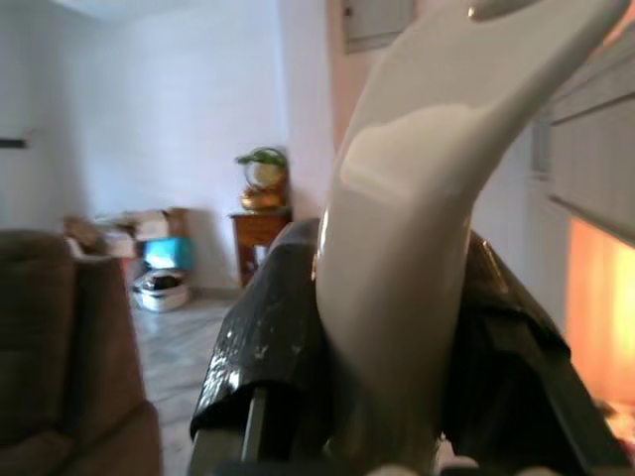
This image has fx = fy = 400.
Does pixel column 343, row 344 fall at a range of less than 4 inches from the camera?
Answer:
Yes
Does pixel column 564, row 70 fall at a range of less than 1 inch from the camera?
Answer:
No
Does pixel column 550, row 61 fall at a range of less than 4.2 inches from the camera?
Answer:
Yes
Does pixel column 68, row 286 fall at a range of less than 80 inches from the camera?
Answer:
Yes
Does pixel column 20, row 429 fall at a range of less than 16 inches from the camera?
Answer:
No
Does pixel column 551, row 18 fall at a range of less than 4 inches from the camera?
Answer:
Yes
